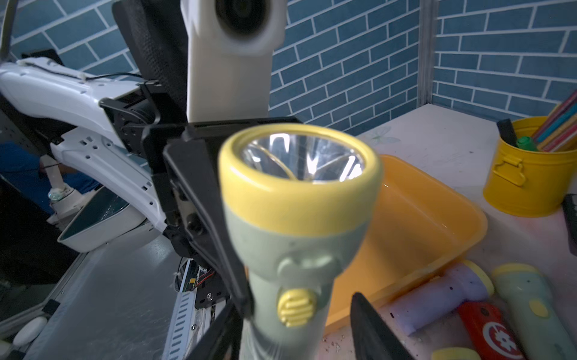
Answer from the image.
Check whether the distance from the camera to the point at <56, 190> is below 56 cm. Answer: No.
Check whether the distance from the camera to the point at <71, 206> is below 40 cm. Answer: No.
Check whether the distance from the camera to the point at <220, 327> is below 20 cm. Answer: Yes.
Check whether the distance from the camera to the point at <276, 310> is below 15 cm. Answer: Yes.
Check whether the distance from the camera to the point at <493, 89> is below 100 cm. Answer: Yes.
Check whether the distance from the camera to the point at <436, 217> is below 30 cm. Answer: No.
